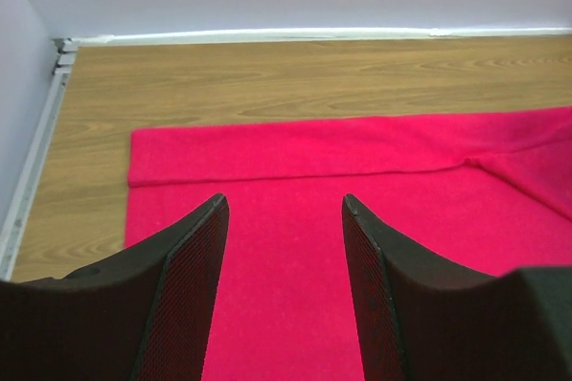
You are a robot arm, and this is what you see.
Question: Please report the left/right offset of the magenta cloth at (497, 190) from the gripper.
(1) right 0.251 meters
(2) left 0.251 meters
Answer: 1

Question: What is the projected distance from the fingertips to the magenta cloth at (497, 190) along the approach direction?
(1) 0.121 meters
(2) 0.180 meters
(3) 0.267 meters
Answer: 2

